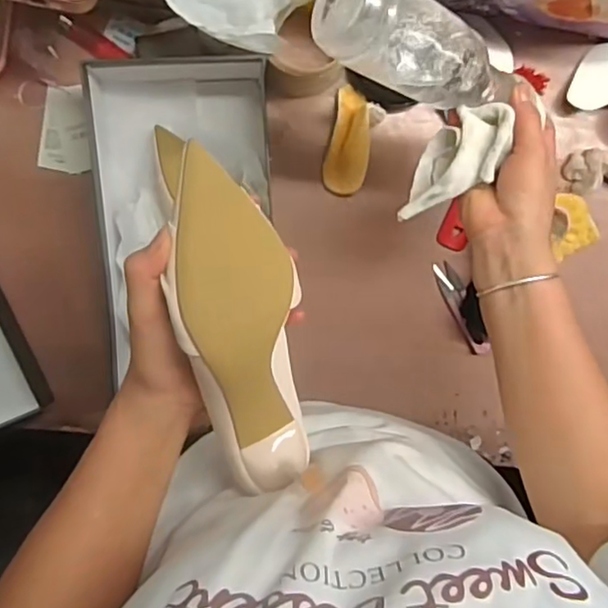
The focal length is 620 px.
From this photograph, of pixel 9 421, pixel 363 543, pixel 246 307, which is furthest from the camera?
pixel 9 421

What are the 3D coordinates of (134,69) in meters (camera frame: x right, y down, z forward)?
(-0.155, -0.214, 0.564)

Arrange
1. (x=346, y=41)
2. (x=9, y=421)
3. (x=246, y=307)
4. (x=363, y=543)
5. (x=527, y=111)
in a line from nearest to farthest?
1. (x=363, y=543)
2. (x=246, y=307)
3. (x=346, y=41)
4. (x=527, y=111)
5. (x=9, y=421)

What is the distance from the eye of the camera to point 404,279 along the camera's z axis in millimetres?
654

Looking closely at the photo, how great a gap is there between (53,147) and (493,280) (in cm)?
43.3

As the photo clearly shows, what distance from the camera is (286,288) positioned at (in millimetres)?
364

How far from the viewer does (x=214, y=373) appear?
357 mm

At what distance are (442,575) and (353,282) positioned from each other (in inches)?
16.19

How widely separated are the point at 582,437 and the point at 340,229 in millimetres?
325

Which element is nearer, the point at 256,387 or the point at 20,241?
the point at 256,387

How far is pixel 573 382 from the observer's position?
41.7cm

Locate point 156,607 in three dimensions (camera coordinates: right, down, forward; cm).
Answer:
(-6.6, 13.6, 27.7)

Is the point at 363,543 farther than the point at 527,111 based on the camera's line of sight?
No

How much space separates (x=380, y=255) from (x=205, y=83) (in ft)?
0.803

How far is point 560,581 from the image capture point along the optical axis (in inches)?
10.97

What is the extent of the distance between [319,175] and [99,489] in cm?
37.8

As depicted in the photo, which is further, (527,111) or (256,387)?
(527,111)

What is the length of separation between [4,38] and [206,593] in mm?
496

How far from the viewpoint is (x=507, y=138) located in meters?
0.439

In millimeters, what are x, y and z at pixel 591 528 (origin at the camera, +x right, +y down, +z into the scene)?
(183, 143, 394)

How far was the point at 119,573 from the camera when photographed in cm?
38.1

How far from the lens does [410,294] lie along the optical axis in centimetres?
65.7

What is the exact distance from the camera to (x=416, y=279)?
652 millimetres
